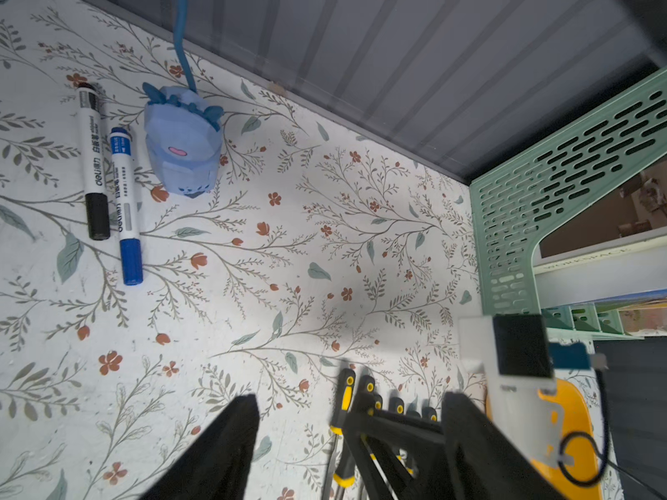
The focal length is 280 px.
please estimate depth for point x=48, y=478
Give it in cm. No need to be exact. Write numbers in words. twenty-one centimetres
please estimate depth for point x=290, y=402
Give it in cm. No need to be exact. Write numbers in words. twenty-nine centimetres
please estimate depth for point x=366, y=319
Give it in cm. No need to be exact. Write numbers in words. thirty-five centimetres
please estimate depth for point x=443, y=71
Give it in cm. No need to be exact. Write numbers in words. thirty-six centimetres
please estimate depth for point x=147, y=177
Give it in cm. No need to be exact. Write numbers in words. twenty-nine centimetres
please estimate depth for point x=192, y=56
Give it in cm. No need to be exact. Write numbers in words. thirty-four centimetres
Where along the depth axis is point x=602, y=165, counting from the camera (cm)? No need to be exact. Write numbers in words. thirty-three centimetres
